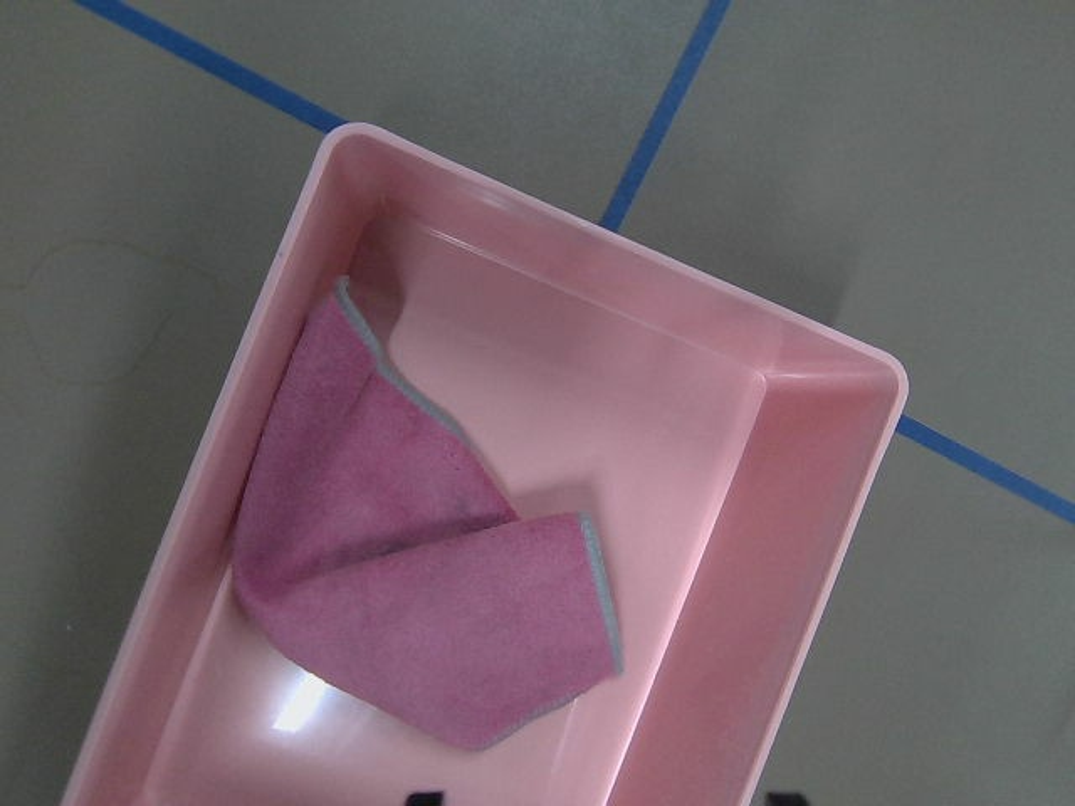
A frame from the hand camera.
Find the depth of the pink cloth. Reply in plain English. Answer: Relative to the camera, the pink cloth sits at a depth of 0.356 m.
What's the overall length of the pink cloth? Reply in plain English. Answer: Based on the photo, the length of the pink cloth is estimated at 0.197 m.
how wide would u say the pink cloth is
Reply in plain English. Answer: The estimated width of the pink cloth is 0.121 m.
